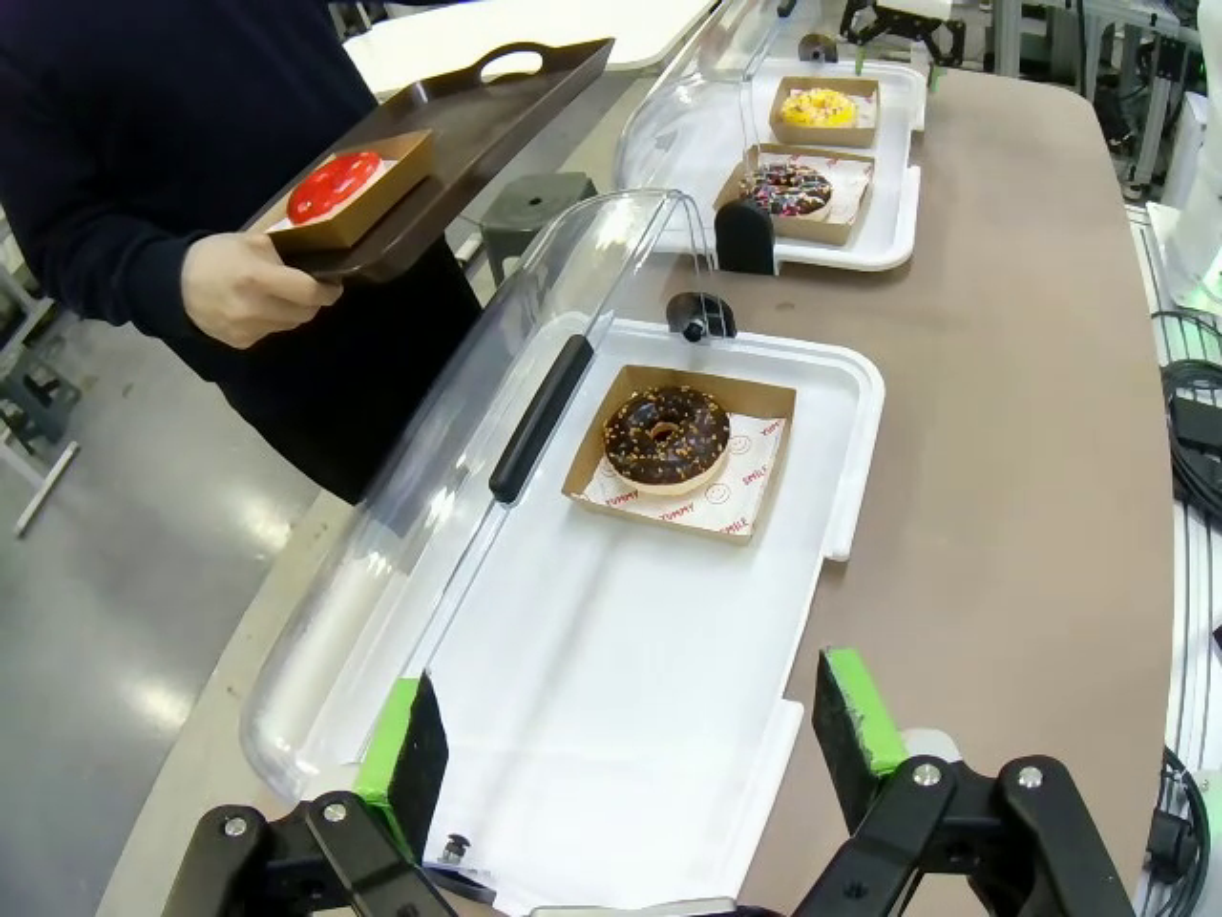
Q: Can you tell how far the chocolate donut near (669,434) is from the camera? Roughly is fine.
A: 20 in
Q: The chocolate donut near (669,434): how wide? Roughly is fine.
A: 4 in
Q: Width across the donut carton near (728,507), please. Roughly is fine.
A: 6 in
Q: Which one is less deep in the scene, the cardboard box near (753,400) or the white display tray near (608,654)?
A: the white display tray
Q: If I'm looking through this camera, how far away is the donut carton near (728,507)? Roughly is fine.
A: 19 in
